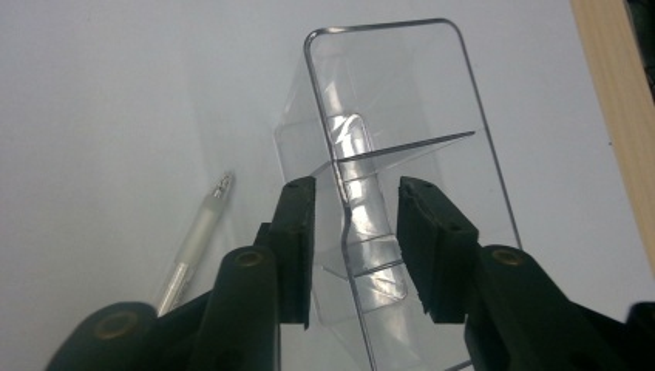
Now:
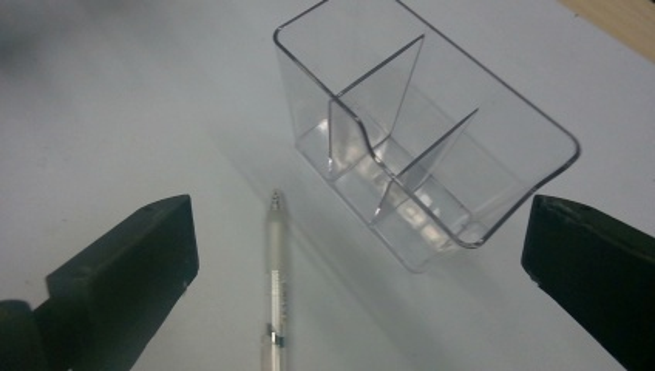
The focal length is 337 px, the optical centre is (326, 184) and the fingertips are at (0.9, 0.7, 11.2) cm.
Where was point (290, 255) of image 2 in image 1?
[209, 251]
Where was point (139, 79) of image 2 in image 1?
out of view
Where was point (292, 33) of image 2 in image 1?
[330, 42]
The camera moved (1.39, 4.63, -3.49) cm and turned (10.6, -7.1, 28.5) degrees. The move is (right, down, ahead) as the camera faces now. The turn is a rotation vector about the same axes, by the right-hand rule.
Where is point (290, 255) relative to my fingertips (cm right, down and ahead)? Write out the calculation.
Same point in image 1: (209, 251)
Lens distortion: small
With the camera's turn undone = (209, 251) rotated by (-10.6, 7.1, -28.5) degrees = (309, 354)
Disparity in y = 354 − 255 = 99 px
Pixels from centre = 354 − 184 = 170 px
Depth = (focal length × move down − pixels from centre × move ahead) ÷ disparity = (337 × 4.63 − 170 × (-3.49)) ÷ 99 = (1560.31 − (-593.3)) ÷ 99 = 2153.61 ÷ 99 = 21.8 cm
Right of the camera = (x − centre x) × depth ÷ focal length = (290 − 326) × 21.8 ÷ 337 = -2.3 cm
Down from the camera = (y − centre y) × depth ÷ focal length = (255 − 184) × 21.8 ÷ 337 = 4.6 cm
From the fingertips = (right, down, depth) − fingertips = (-2.3, 4.6, 21.8) − (0.9, 0.7, 11.2) = (-3.2, 3.9, 10.6) cm
Is that point where the fingertips would close? no
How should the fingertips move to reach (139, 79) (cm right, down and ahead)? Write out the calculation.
Same point in image 1: out of view, so can't triangulate
Depth by eye ≈ 27.3 cm
Right of the camera ≈ -15.3 cm
Down from the camera ≈ -8.6 cm
From the fingertips = (right, down, depth) − fingertips = (-15.3, -8.6, 27.3) − (0.9, 0.7, 11.2) = (-16.2, -9.3, 16.1) cm
Is that point where the fingertips would close? no
